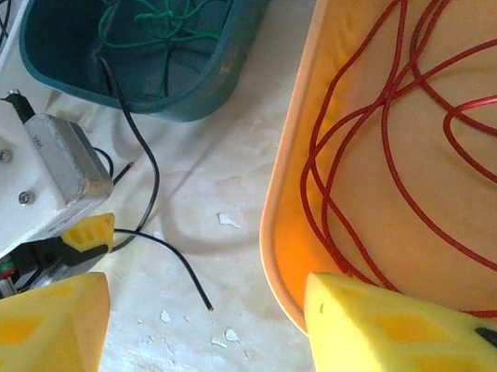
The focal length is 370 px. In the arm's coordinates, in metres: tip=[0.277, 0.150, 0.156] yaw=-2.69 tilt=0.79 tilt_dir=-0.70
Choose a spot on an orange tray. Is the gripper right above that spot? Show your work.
Orange tray: at (297, 160)
Spot straight below the gripper: (273, 272)
Gap right in the image ≈ 0.012 m
Gap up in the image ≈ 0.054 m
Image right, in the arm's axes = (cos(yaw), sin(yaw)) = (cos(-2.69), sin(-2.69)) = (-0.900, -0.436)
Image up, in the arm's axes = (-sin(yaw), cos(yaw)) = (0.436, -0.900)
Move = gap right * image right + gap up * image up = 0.012 * (-0.900, -0.436) + 0.054 * (0.436, -0.900) = (0.013, -0.054) m
New position = tip + move = (0.277, 0.150) + (0.013, -0.054) = (0.290, 0.096) m
Length of the move = sqrt(0.013^2 + (-0.054)^2) = 0.056 m
Lined up (within 0.02 m)? 0.056 >= 0.02, so no
